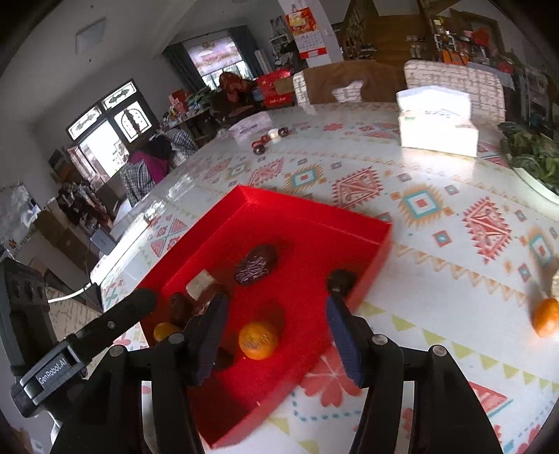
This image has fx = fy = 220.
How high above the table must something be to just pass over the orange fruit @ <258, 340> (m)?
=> 0.032
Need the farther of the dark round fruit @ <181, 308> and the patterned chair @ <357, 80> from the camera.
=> patterned chair
